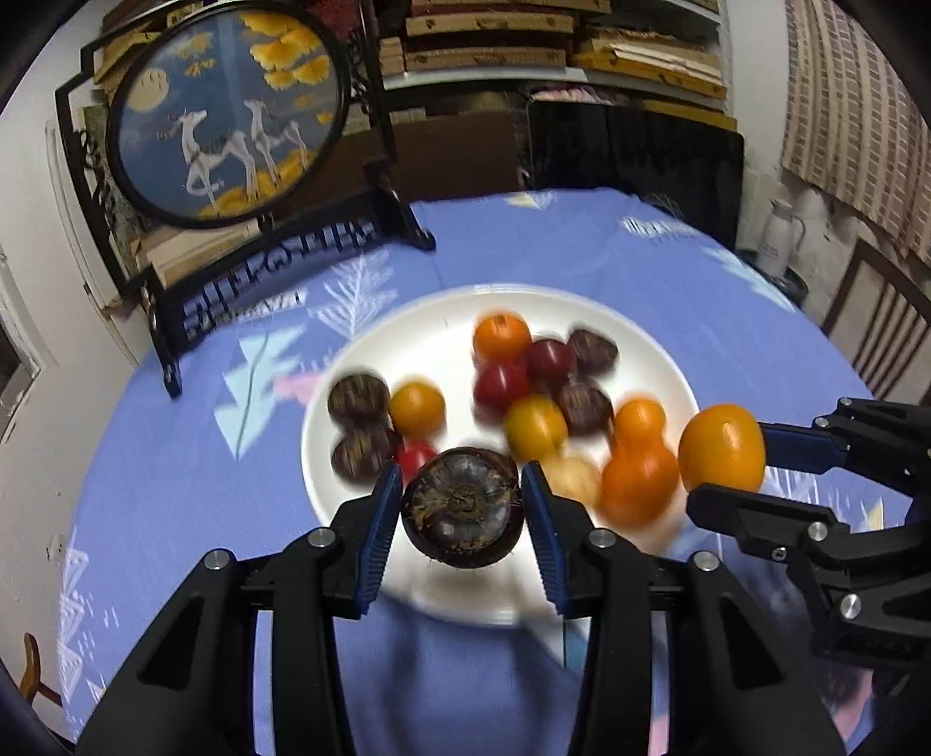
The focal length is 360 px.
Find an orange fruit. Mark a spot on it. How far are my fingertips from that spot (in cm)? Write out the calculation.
Where the fingertips would meet: at (459, 475), depth ~ 13.1 cm
Orange fruit: at (502, 334), depth ~ 24.8 cm
Ahead = object depth - fingertip depth = 24.8 - 13.1 = 11.7 cm
Right of the fingertips ~ 3.0 cm
Down from the fingertips ~ -6.8 cm
Straight-line distance = sqrt(ahead**2 + right**2 + down**2) = sqrt(11.7**2 + 3.0**2 + (-6.8)**2) = 13.9 cm
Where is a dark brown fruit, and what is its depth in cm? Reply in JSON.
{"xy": [460, 510], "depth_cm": 10.7}
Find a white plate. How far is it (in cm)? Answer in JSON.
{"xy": [425, 339], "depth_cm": 29.1}
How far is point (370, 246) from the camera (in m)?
0.481
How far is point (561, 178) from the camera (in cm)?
102.1
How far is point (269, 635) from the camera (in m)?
0.145
